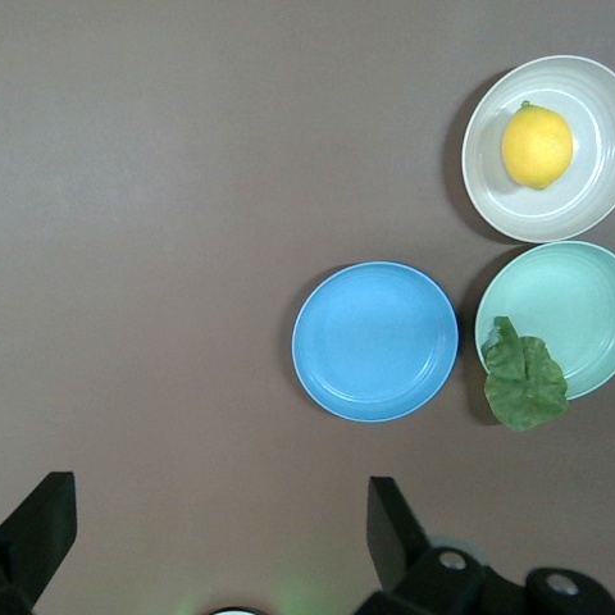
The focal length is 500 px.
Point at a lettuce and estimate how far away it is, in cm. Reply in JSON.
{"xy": [524, 379], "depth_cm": 59.1}
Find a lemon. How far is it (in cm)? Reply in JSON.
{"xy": [537, 145], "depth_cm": 50.4}
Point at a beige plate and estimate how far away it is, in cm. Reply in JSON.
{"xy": [595, 192], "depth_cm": 56.2}
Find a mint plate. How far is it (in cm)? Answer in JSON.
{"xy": [577, 300], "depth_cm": 59.5}
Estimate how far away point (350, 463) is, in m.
0.646
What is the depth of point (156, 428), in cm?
63.6
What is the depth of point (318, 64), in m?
0.546
